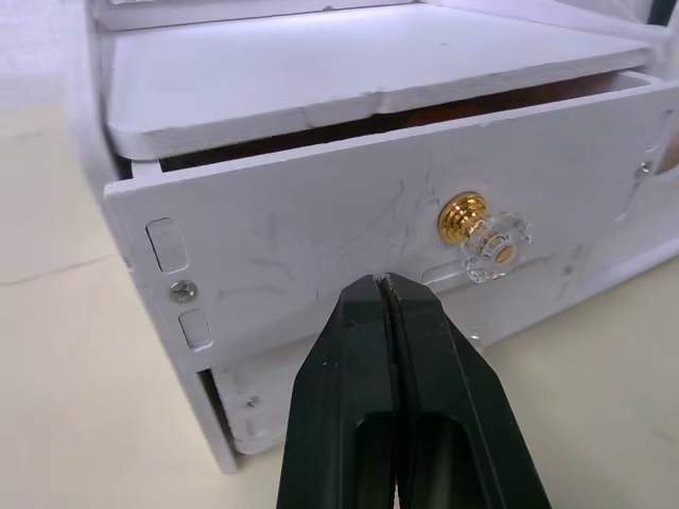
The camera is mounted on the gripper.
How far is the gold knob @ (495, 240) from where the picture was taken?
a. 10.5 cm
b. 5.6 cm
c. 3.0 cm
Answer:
a. 10.5 cm
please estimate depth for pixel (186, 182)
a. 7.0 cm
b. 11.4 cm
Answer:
a. 7.0 cm
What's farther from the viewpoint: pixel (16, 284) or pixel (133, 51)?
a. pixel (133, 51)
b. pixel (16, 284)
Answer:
b. pixel (16, 284)
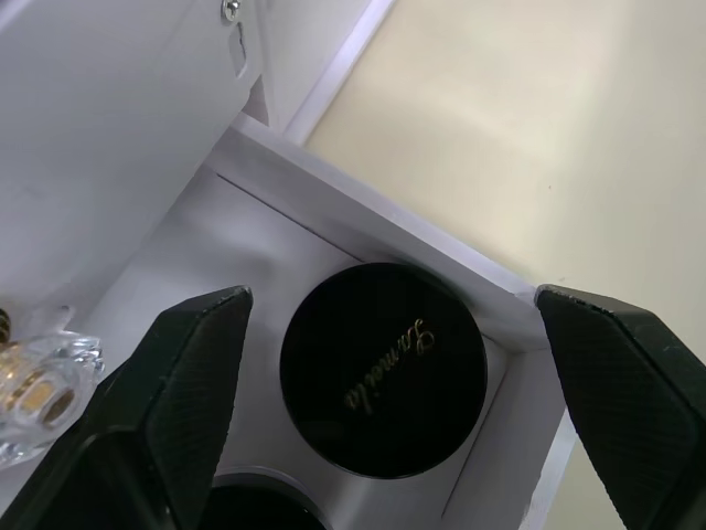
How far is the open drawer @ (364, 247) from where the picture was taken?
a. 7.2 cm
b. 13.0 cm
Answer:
b. 13.0 cm
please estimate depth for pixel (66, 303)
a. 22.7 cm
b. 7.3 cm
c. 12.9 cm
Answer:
b. 7.3 cm
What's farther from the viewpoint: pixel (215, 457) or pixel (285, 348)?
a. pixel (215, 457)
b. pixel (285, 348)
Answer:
b. pixel (285, 348)
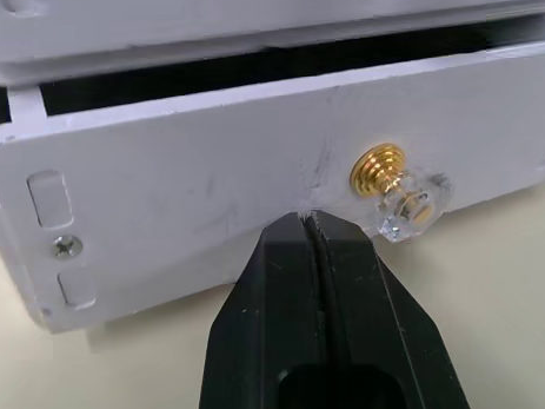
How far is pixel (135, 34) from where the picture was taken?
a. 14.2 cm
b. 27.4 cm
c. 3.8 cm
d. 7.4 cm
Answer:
d. 7.4 cm
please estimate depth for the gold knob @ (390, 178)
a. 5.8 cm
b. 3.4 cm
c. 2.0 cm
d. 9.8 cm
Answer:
d. 9.8 cm
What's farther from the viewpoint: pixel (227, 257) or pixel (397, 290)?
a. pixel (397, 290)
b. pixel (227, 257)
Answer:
b. pixel (227, 257)
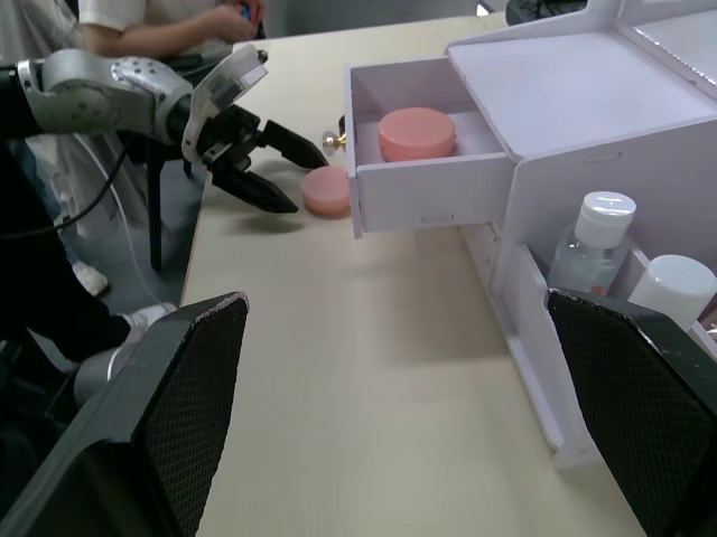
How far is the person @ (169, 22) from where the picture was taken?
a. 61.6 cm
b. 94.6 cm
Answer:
b. 94.6 cm
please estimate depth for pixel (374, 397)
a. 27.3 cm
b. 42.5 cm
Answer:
a. 27.3 cm
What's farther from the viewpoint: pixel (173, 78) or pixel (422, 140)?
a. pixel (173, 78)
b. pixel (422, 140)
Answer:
a. pixel (173, 78)
